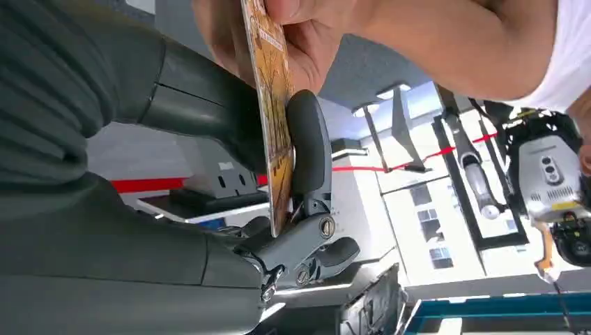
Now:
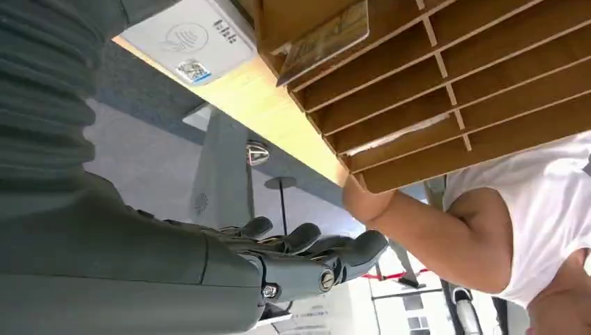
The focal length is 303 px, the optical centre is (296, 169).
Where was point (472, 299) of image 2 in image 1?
[481, 162]
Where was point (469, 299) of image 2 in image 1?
[478, 162]
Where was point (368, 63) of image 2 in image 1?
out of view
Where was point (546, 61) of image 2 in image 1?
out of view
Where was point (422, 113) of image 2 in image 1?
out of view
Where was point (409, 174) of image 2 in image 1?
out of view
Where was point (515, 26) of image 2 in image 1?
out of view
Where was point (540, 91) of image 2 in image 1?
out of view
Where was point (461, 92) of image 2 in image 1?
out of view
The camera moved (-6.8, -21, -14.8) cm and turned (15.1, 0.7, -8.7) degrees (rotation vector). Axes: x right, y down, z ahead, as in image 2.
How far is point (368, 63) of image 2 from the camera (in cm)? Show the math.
In image 1: out of view, so can't triangulate
Depth ~ 22.0 cm
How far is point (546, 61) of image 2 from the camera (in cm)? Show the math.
In image 1: out of view, so can't triangulate
Depth ~ 20.1 cm
